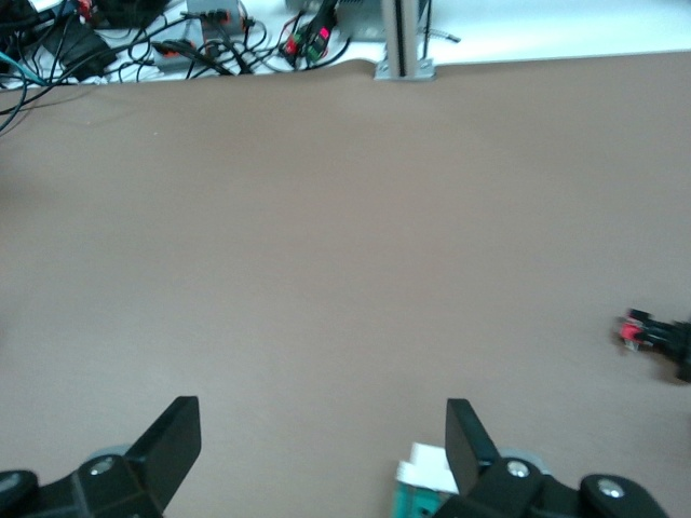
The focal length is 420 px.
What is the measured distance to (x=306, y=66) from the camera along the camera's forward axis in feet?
2.113

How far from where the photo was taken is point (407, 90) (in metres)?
0.572

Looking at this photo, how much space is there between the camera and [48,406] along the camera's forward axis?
41.6 centimetres

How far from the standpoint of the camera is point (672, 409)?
32.9 cm

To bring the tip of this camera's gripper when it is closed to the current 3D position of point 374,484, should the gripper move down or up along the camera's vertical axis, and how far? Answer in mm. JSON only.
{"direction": "down", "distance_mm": 116}

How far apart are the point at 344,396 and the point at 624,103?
475 mm

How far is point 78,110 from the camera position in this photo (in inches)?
26.78

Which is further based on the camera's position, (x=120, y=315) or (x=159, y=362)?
(x=120, y=315)

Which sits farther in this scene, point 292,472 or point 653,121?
point 653,121

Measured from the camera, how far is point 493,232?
437 millimetres

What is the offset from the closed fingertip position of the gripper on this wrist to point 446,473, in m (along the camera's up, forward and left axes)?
(-0.083, 0.124, -0.078)

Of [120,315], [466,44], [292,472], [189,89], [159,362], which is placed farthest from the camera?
[189,89]

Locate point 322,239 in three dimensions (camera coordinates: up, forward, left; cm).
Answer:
(2.7, 46.7, 3.0)

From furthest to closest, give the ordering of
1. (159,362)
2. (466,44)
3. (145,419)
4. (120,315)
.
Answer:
(466,44) > (120,315) > (159,362) > (145,419)

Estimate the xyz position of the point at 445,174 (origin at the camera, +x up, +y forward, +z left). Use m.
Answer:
(0.104, 0.487, -0.112)

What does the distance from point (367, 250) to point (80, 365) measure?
32.5 cm

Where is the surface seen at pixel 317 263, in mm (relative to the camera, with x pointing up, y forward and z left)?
(0, 451, 33)

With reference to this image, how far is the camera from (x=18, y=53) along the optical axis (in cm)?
81.4

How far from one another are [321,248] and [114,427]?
0.266m

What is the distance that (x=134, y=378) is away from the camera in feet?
1.370

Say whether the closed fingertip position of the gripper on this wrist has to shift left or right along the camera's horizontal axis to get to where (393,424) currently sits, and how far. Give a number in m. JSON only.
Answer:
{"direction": "right", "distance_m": 0.048}

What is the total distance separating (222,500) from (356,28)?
0.660 metres

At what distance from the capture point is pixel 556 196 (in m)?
0.447

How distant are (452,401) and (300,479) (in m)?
0.252

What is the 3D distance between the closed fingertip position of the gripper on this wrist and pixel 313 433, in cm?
21.7

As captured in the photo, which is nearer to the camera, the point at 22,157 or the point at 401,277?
the point at 401,277

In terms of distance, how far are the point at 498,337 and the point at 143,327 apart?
0.362m
